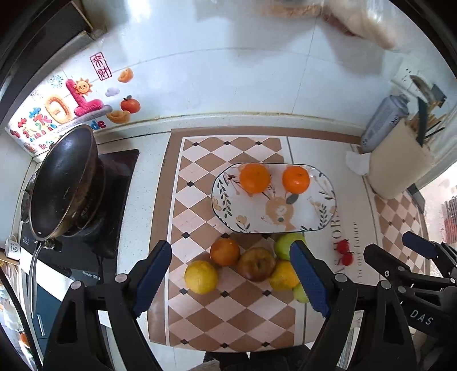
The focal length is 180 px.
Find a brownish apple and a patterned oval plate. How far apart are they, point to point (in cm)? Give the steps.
Brownish apple: at (256, 264), depth ~ 27.6 cm
Patterned oval plate: at (320, 213), depth ~ 35.2 cm
Offset across the image ~ 17.4 cm
Depth offset = 35.2 - 27.6 = 7.6 cm
Total distance = sqrt(offset across the image**2 + depth offset**2) = sqrt(17.4**2 + 7.6**2) = 19.0 cm
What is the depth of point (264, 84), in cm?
35.0
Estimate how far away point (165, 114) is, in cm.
43.0
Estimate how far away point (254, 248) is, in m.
0.295
